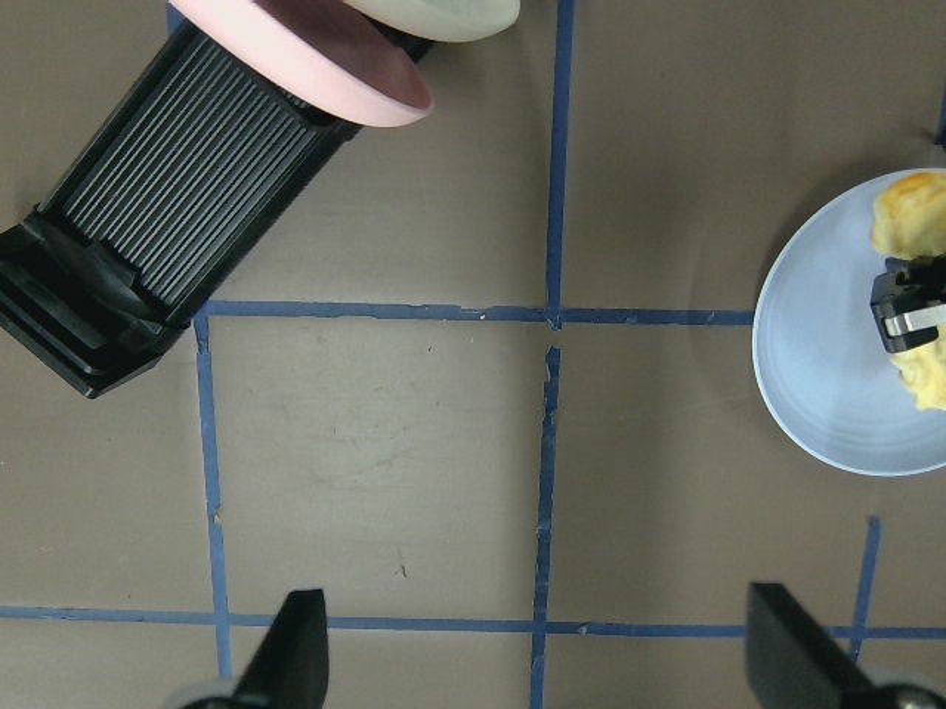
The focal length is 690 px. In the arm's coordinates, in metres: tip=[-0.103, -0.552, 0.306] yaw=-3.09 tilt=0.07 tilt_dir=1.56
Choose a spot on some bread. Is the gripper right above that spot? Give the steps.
Bread: at (918, 213)
Spot straight below the gripper: (499, 355)
Offset right in the picture: about 0.239 m
Offset up in the picture: about 0.089 m
Picture right, in the arm's axes = (cos(yaw), sin(yaw)) = (cos(-3.09), sin(-3.09)) = (-0.999, -0.052)
Picture up, in the arm's axes = (-sin(yaw), cos(yaw)) = (0.052, -0.999)
Move = offset right * picture right + offset up * picture up = 0.239 * (-0.999, -0.052) + 0.089 * (0.052, -0.999) = (-0.234, -0.101) m
Goal = tip + move = (-0.103, -0.552) + (-0.234, -0.101) = (-0.337, -0.653) m
Length of the move = sqrt((-0.234)^2 + (-0.101)^2) = 0.255 m
Lined up (within 0.02 m)? 0.255 >= 0.02, so no
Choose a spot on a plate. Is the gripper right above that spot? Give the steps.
Plate: at (819, 370)
Spot straight below the gripper: (499, 355)
Offset right in the picture: about 0.216 m
Offset up in the picture: about -0.013 m
Picture right, in the arm's axes = (cos(yaw), sin(yaw)) = (cos(-3.09), sin(-3.09)) = (-0.999, -0.052)
Picture up, in the arm's axes = (-sin(yaw), cos(yaw)) = (0.052, -0.999)
Move = offset right * picture right + offset up * picture up = 0.216 * (-0.999, -0.052) + (-0.013) * (0.052, -0.999) = (-0.216, 0.002) m
Goal = tip + move = (-0.103, -0.552) + (-0.216, 0.002) = (-0.319, -0.550) m
Length of the move = sqrt((-0.216)^2 + 0.002^2) = 0.216 m
Lined up (within 0.02 m)? 0.216 >= 0.02, so no
